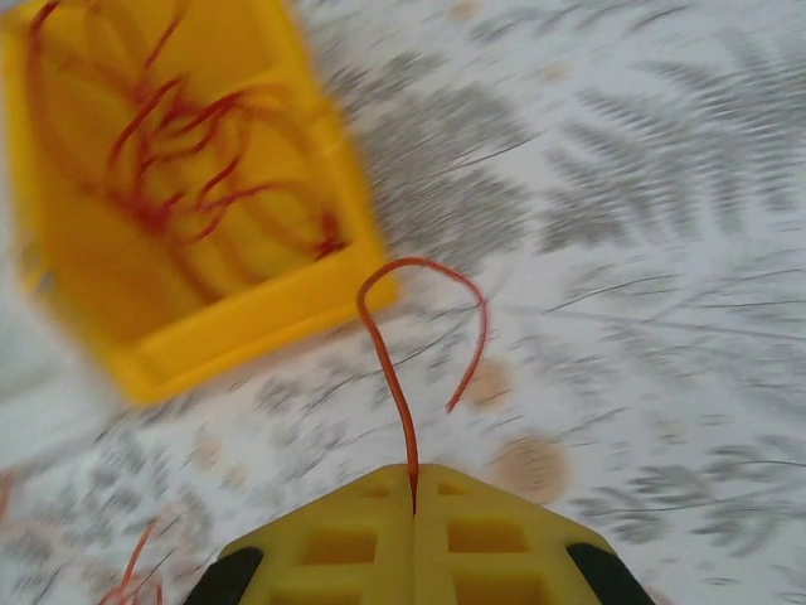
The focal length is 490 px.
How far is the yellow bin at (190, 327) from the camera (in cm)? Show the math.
True span ≈ 12.4 cm
Edges: (18, 233), (333, 102)
Span in pixels = √((333 - 18)² + (233 - 102)²) = 341 px
Depth = focal length · true span / span in pixels = 490 · 12.4 / 341 = 17.8 cm
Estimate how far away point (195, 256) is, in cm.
24.7
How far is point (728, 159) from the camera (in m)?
0.219
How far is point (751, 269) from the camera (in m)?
0.203
